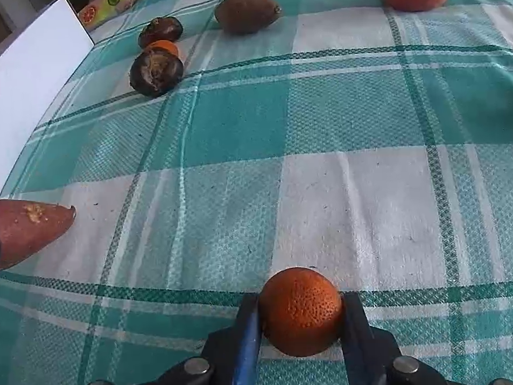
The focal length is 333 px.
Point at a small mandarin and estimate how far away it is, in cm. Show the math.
Position in the image: (302, 311)
Endpoints: (301, 266), (301, 357)
Apparent size = 357 - 266 = 91 px
True size: about 3.2 cm
Depth = focal length * true size / apparent size = 333 * 3.2 / 91 = 11.7 cm
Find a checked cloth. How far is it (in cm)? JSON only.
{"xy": [401, 181], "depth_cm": 15.5}
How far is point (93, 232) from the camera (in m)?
0.180
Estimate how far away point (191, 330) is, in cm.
13.7
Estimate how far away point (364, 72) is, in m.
0.202
